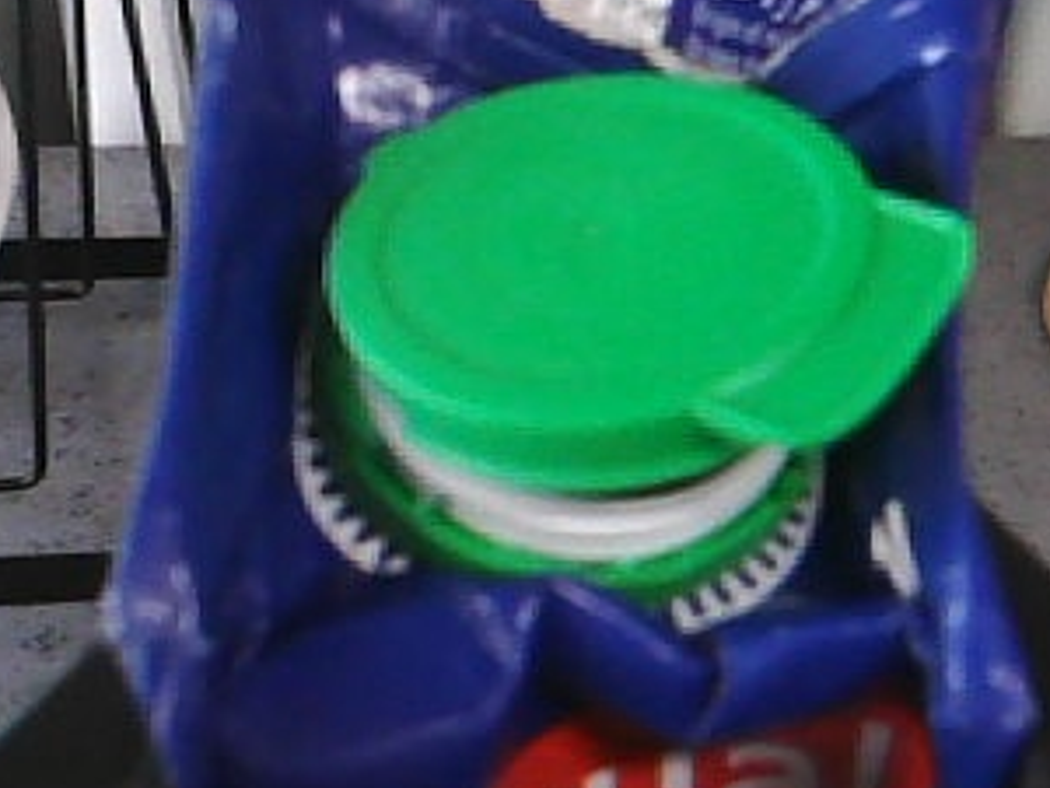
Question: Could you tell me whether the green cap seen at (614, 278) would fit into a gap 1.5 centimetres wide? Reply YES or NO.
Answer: NO.

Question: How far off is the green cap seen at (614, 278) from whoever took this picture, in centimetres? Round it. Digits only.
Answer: 9

